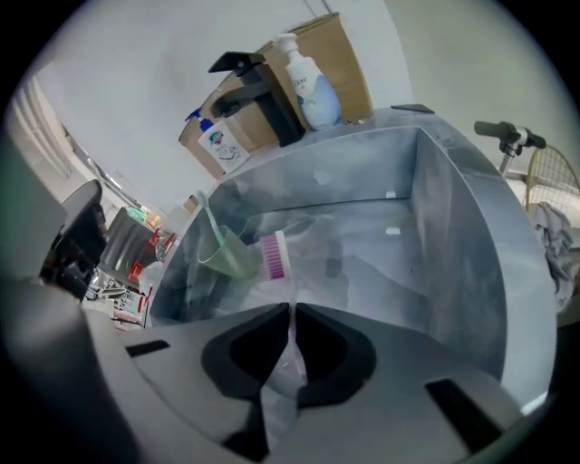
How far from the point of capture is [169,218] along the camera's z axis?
774 millimetres

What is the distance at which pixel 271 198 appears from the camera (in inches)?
12.48

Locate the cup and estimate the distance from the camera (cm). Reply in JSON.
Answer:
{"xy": [227, 256], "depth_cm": 22.3}

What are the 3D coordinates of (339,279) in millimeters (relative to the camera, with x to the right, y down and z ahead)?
(69, 66, 189)

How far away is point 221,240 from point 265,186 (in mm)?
147

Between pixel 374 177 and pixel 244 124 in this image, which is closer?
pixel 374 177

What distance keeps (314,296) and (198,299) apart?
0.896 feet

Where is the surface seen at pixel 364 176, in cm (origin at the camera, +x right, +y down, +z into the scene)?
(11.8, -9.5, 19.7)

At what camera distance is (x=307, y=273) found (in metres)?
0.218

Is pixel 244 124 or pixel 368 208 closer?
pixel 368 208

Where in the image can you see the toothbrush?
[275, 256]

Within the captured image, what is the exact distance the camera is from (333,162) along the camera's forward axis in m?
0.195

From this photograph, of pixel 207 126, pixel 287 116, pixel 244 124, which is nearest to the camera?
pixel 287 116

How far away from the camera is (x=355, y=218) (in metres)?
0.233

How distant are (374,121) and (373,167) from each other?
0.068 m

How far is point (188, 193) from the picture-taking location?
0.718 m

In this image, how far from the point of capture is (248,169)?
10.16 inches

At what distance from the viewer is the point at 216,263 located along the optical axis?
21.6 centimetres

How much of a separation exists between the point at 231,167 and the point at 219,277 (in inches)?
10.86
